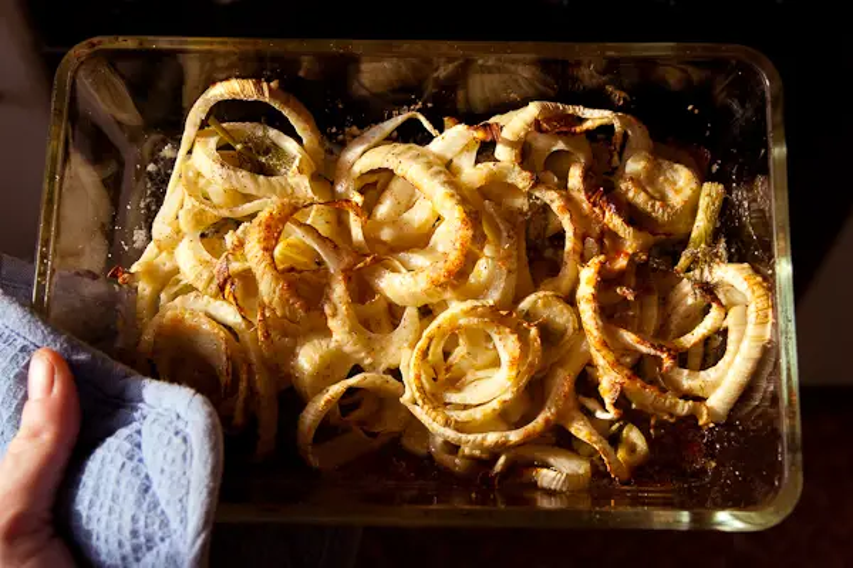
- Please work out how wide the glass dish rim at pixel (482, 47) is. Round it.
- 20 centimeters
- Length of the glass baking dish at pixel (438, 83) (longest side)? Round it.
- 32 centimeters
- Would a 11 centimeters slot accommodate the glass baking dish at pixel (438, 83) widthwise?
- nope
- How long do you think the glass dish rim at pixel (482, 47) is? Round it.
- 31 centimeters
